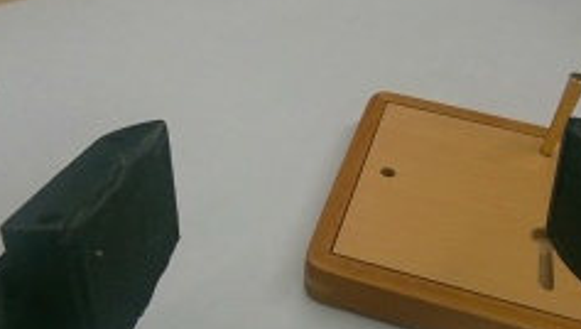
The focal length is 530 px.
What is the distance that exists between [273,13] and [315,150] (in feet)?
0.51

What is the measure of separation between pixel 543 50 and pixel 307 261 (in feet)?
0.88

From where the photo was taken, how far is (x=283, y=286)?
205 mm

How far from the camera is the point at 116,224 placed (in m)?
0.08

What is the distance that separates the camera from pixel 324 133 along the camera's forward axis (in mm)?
280

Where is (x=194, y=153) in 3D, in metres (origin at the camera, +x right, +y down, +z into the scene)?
(-0.046, -0.005, 0.264)

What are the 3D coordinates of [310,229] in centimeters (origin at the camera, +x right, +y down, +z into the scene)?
(0.9, 2.8, 22.8)

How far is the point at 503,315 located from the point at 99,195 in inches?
5.78

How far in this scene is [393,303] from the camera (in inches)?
7.30

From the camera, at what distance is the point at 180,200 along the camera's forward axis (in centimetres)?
23.9

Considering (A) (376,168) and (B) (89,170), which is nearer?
(B) (89,170)

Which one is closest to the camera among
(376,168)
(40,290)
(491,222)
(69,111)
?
(40,290)

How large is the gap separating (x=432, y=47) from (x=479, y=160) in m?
0.14

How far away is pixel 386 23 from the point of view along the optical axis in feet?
1.26

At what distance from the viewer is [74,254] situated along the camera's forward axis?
7.2 centimetres

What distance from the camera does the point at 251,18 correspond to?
38.0 centimetres

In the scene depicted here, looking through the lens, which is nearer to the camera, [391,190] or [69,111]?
[391,190]

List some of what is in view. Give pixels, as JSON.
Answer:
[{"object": "thin brass-coloured peg", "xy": [562, 111]}]
